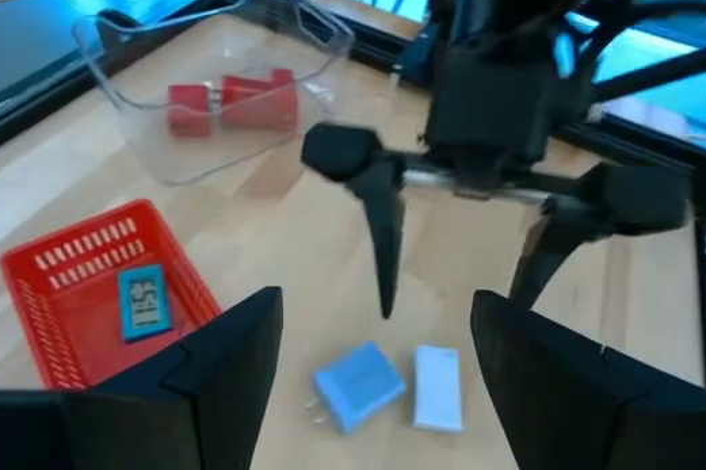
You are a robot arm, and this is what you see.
With 14 inches more along my pointing direction, would I still be short of the white rectangle at 438,388? -> No
Whether the white rectangle at 438,388 is to the gripper's right. -> Yes
Along the approach axis only, how far from the fingertips to the pale-blue rectangle at 358,383 in inches? Tell me briefly. -> 6.6 inches forward.
vertical distance from gripper axis to the white rectangle at 438,388 (tool frame) in inches? Answer in a sentence. -> Moving 6.9 inches down aligns it.
